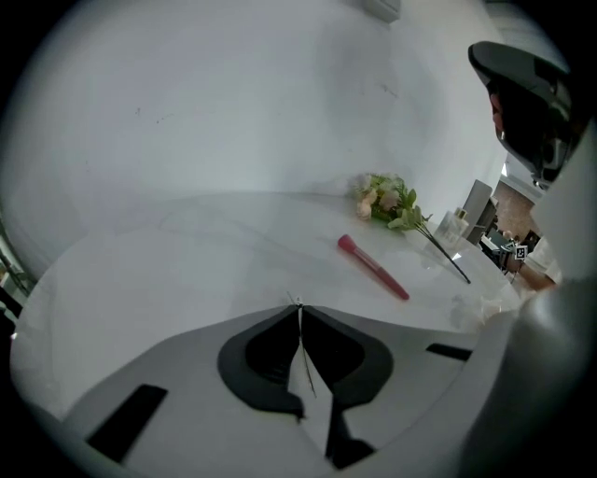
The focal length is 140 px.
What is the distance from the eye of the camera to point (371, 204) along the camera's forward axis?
283mm

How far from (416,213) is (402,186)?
0.066m

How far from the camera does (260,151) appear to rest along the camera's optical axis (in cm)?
26.9

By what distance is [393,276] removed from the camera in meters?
0.168

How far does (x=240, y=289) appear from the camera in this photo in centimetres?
13.0

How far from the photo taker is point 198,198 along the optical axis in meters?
0.273

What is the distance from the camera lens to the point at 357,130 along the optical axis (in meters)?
0.278

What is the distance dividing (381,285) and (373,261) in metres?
0.033

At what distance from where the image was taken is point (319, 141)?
0.924ft

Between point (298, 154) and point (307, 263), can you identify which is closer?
point (307, 263)

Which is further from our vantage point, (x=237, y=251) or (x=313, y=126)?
(x=313, y=126)

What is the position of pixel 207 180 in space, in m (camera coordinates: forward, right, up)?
(0.274, -0.204, 0.129)

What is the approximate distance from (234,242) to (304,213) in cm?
14.1

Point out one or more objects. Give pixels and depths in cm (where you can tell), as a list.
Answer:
- stick (373, 267): 17.0 cm
- glass bottle (453, 224)

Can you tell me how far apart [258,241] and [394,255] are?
21.3 cm

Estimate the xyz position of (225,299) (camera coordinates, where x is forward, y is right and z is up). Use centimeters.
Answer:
(11.9, -6.9, -5.8)

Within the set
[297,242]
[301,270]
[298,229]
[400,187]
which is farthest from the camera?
[400,187]

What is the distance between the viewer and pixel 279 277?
5.84 inches
